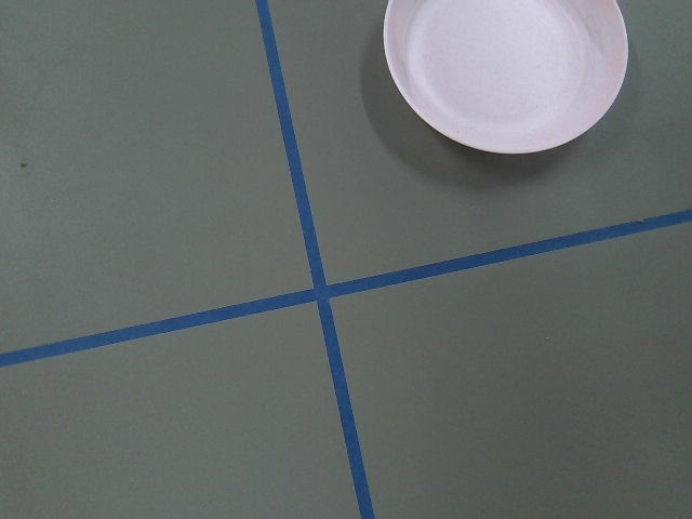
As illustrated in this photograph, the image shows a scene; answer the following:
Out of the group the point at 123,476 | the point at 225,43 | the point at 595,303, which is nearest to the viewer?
the point at 123,476

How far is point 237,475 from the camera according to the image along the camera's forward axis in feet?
1.248

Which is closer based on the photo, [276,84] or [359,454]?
[359,454]

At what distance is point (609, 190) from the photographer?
418 mm

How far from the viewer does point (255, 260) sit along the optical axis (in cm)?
40.5

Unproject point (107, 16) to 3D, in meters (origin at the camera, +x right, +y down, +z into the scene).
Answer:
(-0.207, -0.212, 0.433)

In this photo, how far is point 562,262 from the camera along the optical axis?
40.8 centimetres

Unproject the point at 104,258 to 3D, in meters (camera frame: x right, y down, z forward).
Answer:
(-0.194, -0.002, 0.403)

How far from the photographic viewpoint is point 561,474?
15.12 inches

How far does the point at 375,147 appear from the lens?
420 millimetres

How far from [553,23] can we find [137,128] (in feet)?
1.199

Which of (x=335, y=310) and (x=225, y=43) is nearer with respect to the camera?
(x=335, y=310)

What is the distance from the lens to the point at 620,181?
419 millimetres

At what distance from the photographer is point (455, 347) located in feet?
1.302

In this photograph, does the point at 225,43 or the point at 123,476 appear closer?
the point at 123,476

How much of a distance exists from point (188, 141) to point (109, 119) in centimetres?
6.9

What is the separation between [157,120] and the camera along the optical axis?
1.379 feet

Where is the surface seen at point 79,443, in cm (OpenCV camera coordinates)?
(-20.3, 13.9, 38.2)

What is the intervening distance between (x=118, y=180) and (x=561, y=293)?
0.373 m

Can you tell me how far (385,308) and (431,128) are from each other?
0.157 metres

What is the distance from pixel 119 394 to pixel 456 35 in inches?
15.86

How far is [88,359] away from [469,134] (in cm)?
35.2

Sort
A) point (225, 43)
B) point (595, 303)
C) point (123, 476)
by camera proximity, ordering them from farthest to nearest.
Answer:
1. point (225, 43)
2. point (595, 303)
3. point (123, 476)
